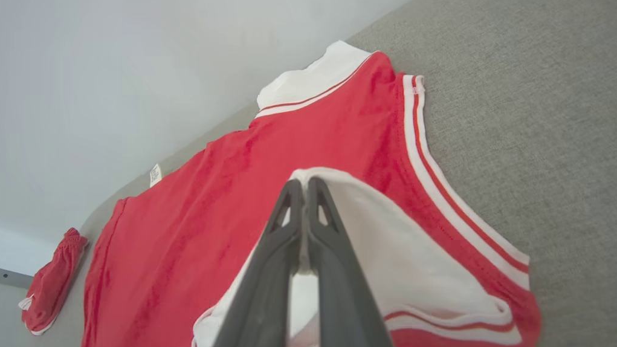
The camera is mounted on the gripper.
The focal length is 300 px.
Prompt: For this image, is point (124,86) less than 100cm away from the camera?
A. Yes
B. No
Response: A

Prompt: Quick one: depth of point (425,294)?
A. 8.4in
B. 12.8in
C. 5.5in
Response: C

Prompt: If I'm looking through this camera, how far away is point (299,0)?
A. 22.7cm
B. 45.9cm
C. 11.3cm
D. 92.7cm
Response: B

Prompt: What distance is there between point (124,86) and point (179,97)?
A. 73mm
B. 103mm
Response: B

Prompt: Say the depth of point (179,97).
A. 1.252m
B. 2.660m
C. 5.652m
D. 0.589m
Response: D

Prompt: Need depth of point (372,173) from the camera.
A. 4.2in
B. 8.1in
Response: B

